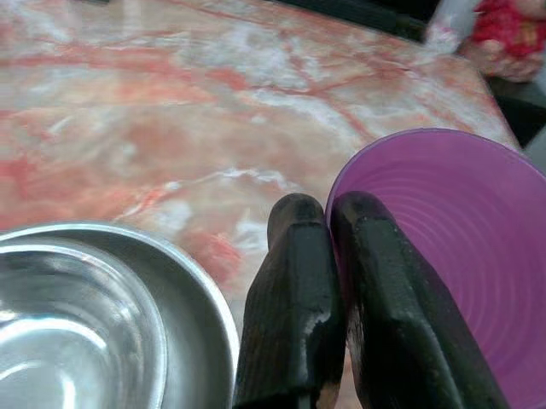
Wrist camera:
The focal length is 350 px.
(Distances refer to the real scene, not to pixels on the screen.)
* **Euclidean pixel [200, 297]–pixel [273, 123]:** 23.7 centimeters
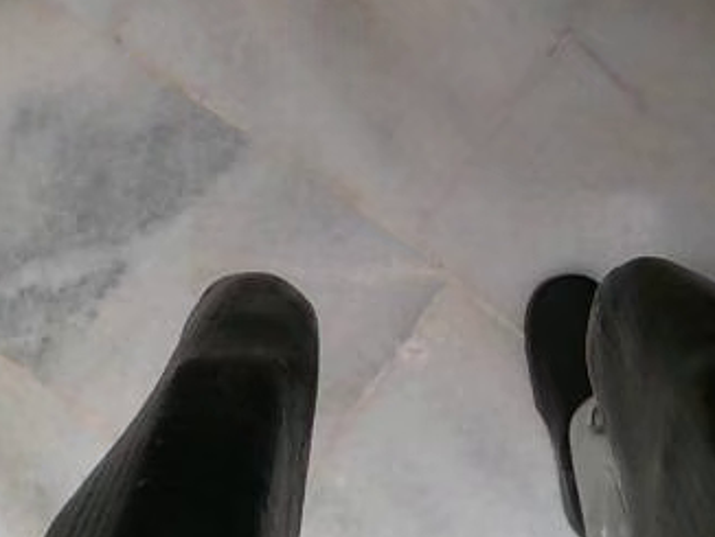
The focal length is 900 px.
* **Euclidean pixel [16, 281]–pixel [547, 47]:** 42.9 centimeters
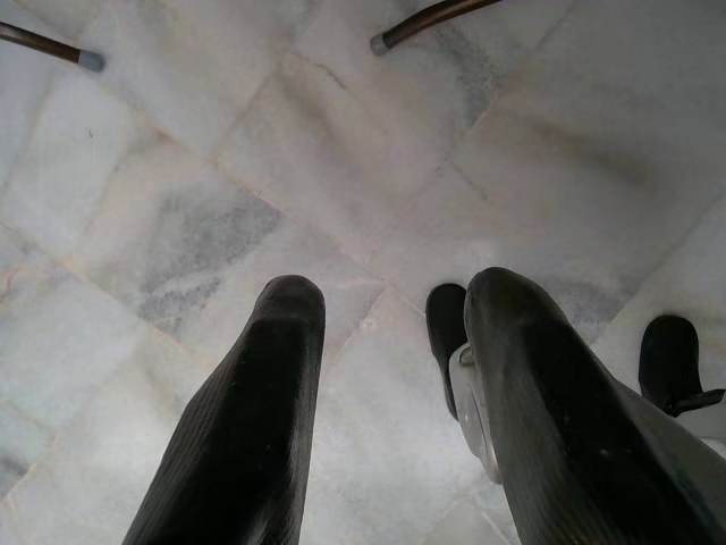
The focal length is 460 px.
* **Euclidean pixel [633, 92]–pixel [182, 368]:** 73.8 centimeters
